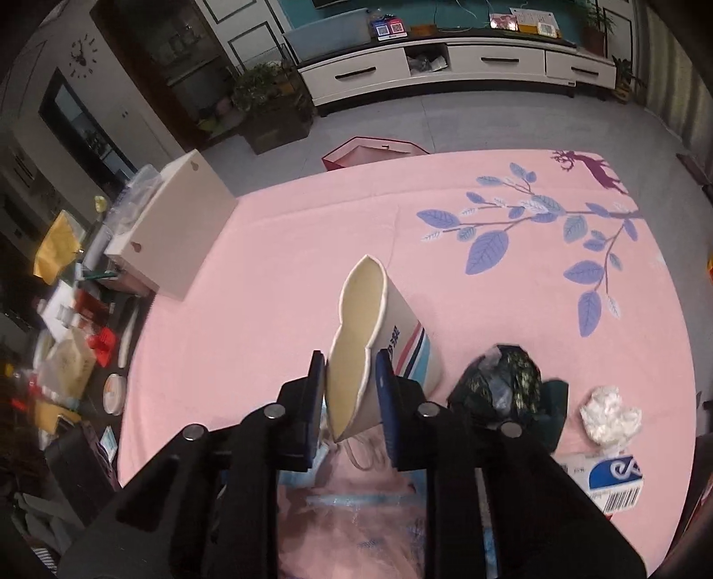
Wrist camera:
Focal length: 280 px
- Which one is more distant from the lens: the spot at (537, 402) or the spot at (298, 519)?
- the spot at (298, 519)
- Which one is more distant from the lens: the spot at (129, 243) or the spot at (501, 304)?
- the spot at (129, 243)
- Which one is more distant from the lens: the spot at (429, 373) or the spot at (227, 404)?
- the spot at (227, 404)
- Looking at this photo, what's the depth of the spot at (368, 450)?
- 18 cm
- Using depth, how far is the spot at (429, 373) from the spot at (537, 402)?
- 7 cm
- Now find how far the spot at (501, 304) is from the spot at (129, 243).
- 40 cm
